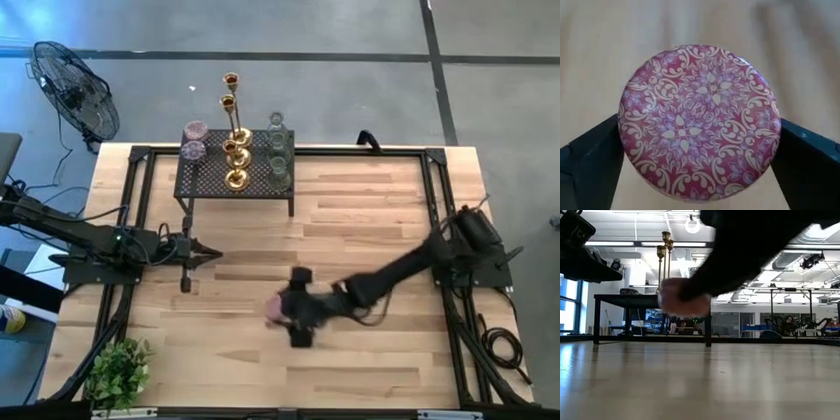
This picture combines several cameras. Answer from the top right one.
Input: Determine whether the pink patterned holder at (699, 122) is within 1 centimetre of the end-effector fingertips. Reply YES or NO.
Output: NO
